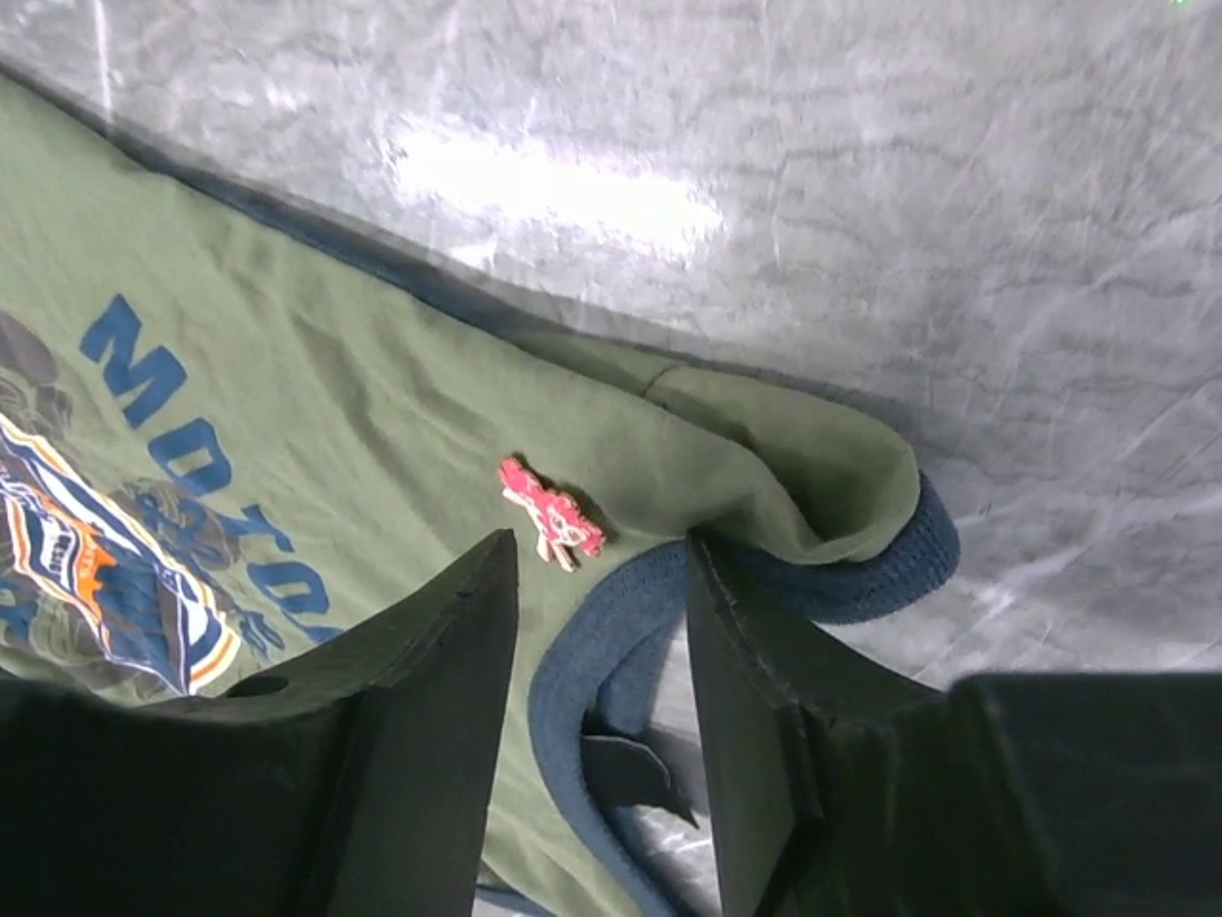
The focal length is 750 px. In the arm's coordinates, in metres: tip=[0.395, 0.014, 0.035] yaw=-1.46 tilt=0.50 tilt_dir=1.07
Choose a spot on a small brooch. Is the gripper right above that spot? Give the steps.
Small brooch: at (554, 511)
Going straight down, the gripper lands at: (627, 510)
Gap right in the image ≈ -0.017 m
Gap up in the image ≈ -0.004 m
Image right, in the arm's axes = (cos(yaw), sin(yaw)) = (cos(-1.46), sin(-1.46)) = (0.111, -0.994)
Image up, in the arm's axes = (-sin(yaw), cos(yaw)) = (0.994, 0.111)
Move = gap right * image right + gap up * image up = -0.017 * (0.111, -0.994) + (-0.004) * (0.994, 0.111) = (-0.006, 0.016) m
New position = tip + move = (0.395, 0.014) + (-0.006, 0.016) = (0.389, 0.030) m
Length of the move = sqrt((-0.006)^2 + 0.016^2) = 0.017 m
Lined up (within 0.02 m)? 0.017 < 0.02, so yes
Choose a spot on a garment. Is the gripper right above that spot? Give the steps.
Garment: at (256, 440)
Going straight down, the gripper lands at: (627, 510)
Gap right in the image ≈ -0.100 m
Gap up in the image ≈ -0.004 m
Image right, in the arm's axes = (cos(yaw), sin(yaw)) = (cos(-1.46), sin(-1.46)) = (0.111, -0.994)
Image up, in the arm's axes = (-sin(yaw), cos(yaw)) = (0.994, 0.111)
Move = gap right * image right + gap up * image up = -0.100 * (0.111, -0.994) + (-0.004) * (0.994, 0.111) = (-0.015, 0.099) m
New position = tip + move = (0.395, 0.014) + (-0.015, 0.099) = (0.380, 0.113) m
Length of the move = sqrt((-0.015)^2 + 0.099^2) = 0.100 m
Lined up (within 0.02 m)? 0.100 >= 0.02, so no
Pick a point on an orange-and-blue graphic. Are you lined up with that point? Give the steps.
Orange-and-blue graphic: at (149, 612)
Going straight down, the gripper lands at: (627, 510)
Gap right in the image ≈ -0.207 m
Gap up in the image ≈ -0.117 m
Image right, in the arm's axes = (cos(yaw), sin(yaw)) = (cos(-1.46), sin(-1.46)) = (0.111, -0.994)
Image up, in the arm's axes = (-sin(yaw), cos(yaw)) = (0.994, 0.111)
Move = gap right * image right + gap up * image up = -0.207 * (0.111, -0.994) + (-0.117) * (0.994, 0.111) = (-0.139, 0.193) m
New position = tip + move = (0.395, 0.014) + (-0.139, 0.193) = (0.256, 0.207) m
Length of the move = sqrt((-0.139)^2 + 0.193^2) = 0.238 m
Lined up (within 0.02 m)? 0.238 >= 0.02, so no
